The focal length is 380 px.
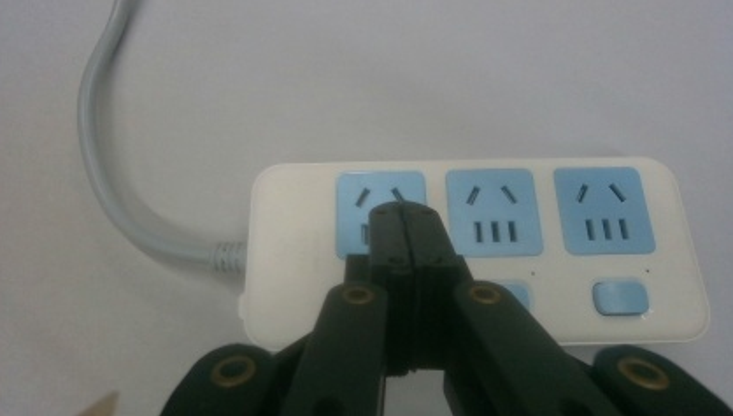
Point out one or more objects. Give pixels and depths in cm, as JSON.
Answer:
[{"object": "socket", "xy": [358, 215], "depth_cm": 14.3}, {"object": "blue switch", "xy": [621, 295], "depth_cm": 13.3}]

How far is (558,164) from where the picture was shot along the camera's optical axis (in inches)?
5.85

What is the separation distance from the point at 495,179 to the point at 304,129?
0.305ft

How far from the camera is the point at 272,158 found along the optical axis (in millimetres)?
181

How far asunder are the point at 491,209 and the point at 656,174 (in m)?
0.068

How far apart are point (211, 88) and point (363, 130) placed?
81 mm

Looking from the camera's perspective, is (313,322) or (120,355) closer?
(313,322)

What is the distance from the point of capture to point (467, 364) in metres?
0.067

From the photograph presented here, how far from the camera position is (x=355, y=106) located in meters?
0.189

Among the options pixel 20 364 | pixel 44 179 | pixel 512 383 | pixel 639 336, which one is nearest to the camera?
pixel 512 383

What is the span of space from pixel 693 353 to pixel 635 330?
0.053 meters

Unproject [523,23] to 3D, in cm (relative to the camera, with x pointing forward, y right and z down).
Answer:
(20.2, 8.4, -9.9)

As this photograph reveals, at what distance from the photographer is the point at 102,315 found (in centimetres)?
16.2

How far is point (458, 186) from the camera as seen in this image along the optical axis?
0.478 feet

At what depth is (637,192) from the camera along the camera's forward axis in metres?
0.145

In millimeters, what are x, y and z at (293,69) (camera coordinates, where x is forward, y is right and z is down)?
(194, -37, -71)

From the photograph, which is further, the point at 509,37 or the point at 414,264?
the point at 509,37

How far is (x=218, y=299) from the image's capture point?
164 millimetres
